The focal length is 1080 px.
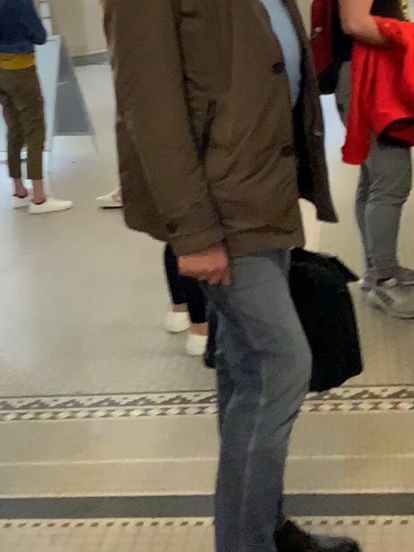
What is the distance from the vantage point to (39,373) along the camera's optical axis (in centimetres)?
407

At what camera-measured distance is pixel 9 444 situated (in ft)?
11.4

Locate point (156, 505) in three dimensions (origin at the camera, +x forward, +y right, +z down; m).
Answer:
(2.98, -0.14, 0.61)

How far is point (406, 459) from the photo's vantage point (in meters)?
3.13

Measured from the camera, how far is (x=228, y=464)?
91.0 inches

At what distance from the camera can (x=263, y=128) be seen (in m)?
2.18

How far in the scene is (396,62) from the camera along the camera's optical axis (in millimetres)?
4138

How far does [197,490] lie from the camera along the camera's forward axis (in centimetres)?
307

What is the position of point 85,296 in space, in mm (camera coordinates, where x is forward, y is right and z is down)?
(4887, -547, 92)

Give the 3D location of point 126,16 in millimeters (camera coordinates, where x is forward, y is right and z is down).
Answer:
(2083, -158, -509)

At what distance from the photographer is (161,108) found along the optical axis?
2.12 m

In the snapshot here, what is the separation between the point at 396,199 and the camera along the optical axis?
4334 millimetres
